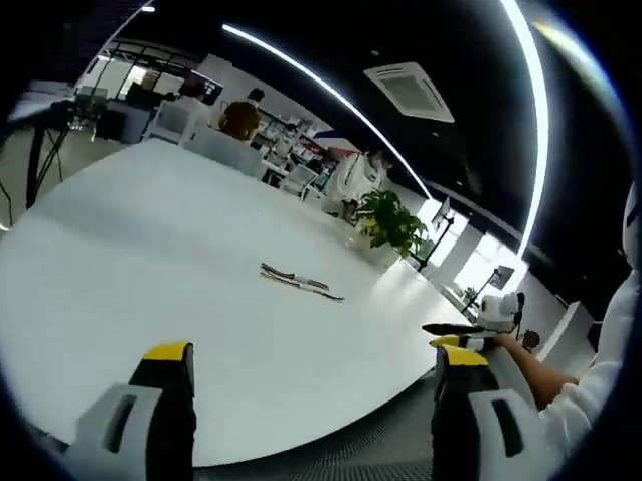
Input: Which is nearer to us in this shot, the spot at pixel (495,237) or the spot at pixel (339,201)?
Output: spot at pixel (339,201)
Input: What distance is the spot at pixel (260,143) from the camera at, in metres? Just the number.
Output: 5.19
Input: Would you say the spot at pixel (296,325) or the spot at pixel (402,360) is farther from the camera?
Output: spot at pixel (402,360)
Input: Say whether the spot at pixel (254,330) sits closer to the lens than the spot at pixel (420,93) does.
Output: Yes.
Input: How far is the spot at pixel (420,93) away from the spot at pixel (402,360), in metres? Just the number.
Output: 2.94
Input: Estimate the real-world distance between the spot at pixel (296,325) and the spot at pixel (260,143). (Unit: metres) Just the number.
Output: 5.86
